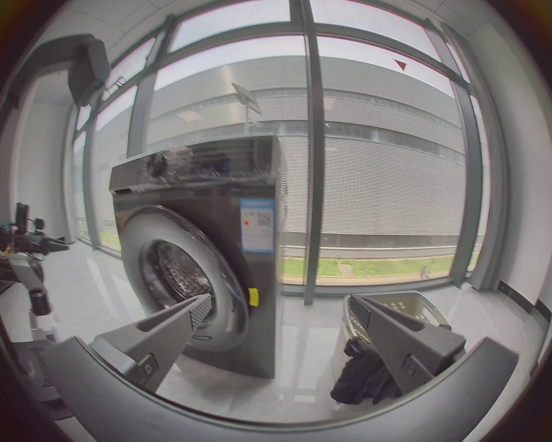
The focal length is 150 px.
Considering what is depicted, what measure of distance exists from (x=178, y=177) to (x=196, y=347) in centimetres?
61.4

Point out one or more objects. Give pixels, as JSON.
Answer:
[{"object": "dark skirting", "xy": [518, 296]}, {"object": "plain white wall", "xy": [519, 189]}]

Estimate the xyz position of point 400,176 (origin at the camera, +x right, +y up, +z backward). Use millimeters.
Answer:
(844, 306, -813)

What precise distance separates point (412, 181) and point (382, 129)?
41.3 cm

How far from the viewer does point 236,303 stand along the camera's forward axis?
30.2 cm

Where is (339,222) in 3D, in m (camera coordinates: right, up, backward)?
(0.410, -0.007, -0.932)

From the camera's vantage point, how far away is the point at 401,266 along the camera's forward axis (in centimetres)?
93.7

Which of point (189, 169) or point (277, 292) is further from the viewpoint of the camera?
point (277, 292)

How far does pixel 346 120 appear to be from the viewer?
778 millimetres

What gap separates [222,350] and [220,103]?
1381mm

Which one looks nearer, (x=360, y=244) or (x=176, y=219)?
(x=176, y=219)

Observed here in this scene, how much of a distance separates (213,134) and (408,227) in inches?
60.82

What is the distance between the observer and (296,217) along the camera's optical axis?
94.0 cm

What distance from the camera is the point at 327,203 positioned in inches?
36.14

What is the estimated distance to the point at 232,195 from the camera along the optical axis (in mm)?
287

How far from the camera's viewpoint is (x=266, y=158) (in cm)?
26.4

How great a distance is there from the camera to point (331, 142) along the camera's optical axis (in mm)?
828

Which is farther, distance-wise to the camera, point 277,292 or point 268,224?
point 277,292
